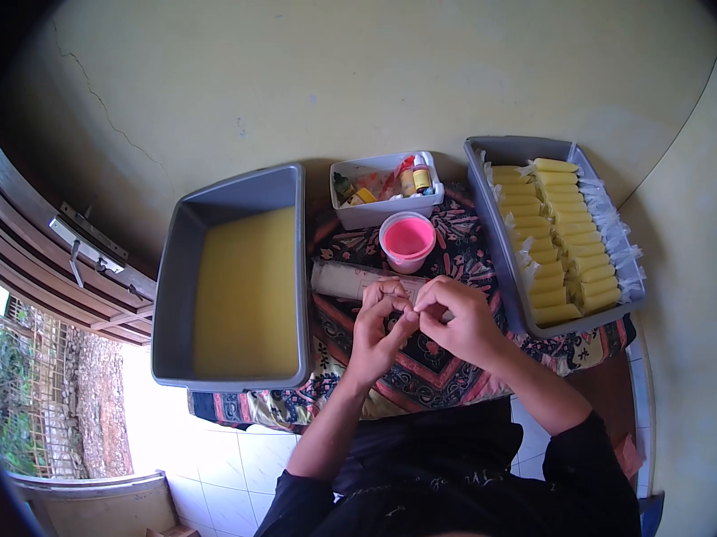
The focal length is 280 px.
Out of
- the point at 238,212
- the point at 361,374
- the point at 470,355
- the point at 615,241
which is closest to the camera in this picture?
the point at 470,355

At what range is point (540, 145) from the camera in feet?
1.49

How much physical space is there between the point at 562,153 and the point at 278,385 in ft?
2.35

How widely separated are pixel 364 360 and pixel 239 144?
414 millimetres

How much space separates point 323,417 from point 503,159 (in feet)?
1.89

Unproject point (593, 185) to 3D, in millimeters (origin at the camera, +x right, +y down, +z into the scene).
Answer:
(487, -183, 400)

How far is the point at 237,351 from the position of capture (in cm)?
44.8

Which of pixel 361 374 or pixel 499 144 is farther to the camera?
pixel 499 144

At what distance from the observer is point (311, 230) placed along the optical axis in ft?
1.79

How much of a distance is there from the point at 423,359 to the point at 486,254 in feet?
0.76

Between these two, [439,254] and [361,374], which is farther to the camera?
[439,254]

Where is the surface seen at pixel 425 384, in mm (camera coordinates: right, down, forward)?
(107, 190, 412)

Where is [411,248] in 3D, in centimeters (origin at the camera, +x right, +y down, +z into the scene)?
(8.7, -3.3, 45.3)

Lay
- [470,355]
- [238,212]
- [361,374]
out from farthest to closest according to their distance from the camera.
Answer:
[238,212], [361,374], [470,355]

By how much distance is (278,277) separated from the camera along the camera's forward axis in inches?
20.35

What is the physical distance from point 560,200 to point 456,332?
407 millimetres

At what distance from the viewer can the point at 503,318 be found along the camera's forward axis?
43.4 cm

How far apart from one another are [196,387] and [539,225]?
2.146ft

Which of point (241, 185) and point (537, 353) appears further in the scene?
point (241, 185)

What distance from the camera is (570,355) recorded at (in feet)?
1.27

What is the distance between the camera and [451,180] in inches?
22.06

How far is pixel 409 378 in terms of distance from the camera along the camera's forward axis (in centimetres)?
41.9

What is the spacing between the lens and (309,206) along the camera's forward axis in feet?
1.85
